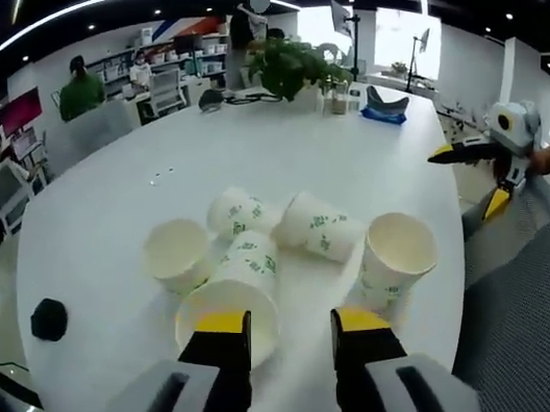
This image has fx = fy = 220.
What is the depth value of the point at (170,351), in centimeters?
It's about 18.0 cm away.
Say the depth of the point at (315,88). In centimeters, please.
Approximately 75.5 cm.
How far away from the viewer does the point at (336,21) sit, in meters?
It's roughly 1.454 m from the lens.
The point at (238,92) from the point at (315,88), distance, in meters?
Roughly 0.649 m.
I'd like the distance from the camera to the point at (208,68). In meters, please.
It's 4.555 m away.
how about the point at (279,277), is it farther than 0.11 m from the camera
Yes
